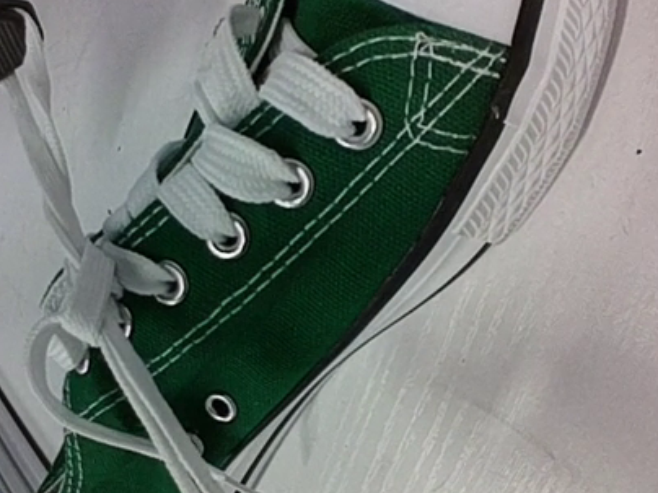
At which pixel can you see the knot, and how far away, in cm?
(93, 282), 10.8 cm

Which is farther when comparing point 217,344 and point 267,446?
point 267,446

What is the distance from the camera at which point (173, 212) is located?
10.9cm

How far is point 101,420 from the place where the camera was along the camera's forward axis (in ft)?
0.404

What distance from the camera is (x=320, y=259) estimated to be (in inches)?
4.36

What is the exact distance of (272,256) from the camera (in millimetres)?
110

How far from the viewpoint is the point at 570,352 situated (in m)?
0.119

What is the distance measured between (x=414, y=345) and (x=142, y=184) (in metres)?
0.078

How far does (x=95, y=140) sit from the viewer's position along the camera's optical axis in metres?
0.237

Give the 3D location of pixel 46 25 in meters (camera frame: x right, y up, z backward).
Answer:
(-0.157, 0.130, -0.275)

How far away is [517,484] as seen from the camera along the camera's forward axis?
4.89 inches

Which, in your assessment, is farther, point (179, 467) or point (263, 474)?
point (263, 474)

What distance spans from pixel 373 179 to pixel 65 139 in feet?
0.687

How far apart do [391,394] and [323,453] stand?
0.102ft

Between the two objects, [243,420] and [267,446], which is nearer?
[243,420]

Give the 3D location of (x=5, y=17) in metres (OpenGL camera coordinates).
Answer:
(-0.084, 0.063, -0.124)

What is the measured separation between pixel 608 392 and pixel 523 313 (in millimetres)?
27

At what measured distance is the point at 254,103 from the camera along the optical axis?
109mm
